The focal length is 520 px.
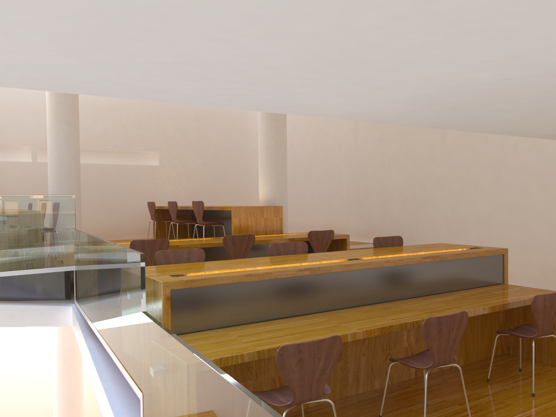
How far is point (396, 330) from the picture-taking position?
3.14 meters

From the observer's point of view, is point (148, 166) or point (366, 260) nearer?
point (366, 260)

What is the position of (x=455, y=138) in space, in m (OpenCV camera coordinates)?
(2.33, -0.92, 6.77)

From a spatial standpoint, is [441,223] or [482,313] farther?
[441,223]

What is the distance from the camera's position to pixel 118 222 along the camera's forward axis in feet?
31.2

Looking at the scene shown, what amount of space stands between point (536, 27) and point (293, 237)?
227 inches

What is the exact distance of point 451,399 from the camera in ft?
11.5

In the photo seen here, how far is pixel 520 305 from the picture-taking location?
12.5 feet

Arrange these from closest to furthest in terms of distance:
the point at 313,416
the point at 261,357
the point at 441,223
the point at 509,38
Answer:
the point at 509,38
the point at 261,357
the point at 313,416
the point at 441,223

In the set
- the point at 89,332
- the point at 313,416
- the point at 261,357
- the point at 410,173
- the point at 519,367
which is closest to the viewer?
the point at 261,357

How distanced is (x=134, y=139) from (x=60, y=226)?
4384mm

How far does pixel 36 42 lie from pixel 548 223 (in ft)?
20.0

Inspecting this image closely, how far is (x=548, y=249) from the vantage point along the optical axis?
18.8 ft

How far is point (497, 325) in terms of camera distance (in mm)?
4451

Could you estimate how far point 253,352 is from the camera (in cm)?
261

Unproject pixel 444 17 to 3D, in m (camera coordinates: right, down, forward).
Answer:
(0.17, -0.20, 0.53)

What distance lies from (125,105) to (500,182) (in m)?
6.62

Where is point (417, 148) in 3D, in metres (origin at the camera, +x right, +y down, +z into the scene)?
(1.98, -0.86, 7.33)

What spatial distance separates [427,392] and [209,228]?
234 inches

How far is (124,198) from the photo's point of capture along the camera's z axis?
31.4ft

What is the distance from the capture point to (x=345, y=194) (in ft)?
28.6

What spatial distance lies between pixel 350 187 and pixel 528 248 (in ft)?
10.7

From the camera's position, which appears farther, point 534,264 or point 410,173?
point 410,173
